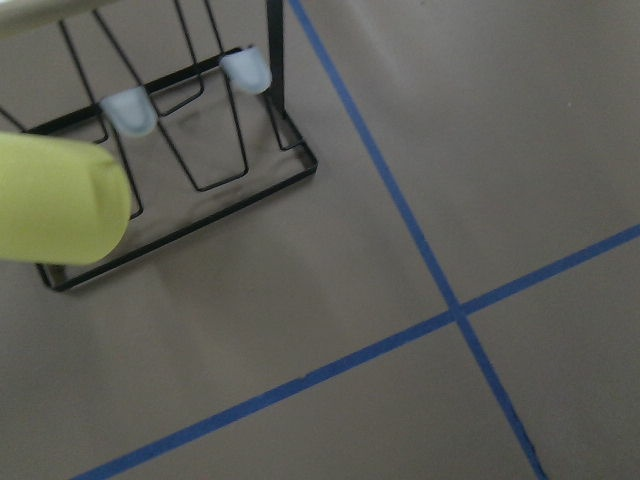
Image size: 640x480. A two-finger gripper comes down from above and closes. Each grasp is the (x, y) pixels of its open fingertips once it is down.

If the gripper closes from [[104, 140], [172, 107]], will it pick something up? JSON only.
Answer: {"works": true}

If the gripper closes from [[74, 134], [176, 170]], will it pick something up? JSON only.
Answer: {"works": false, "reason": "slips"}

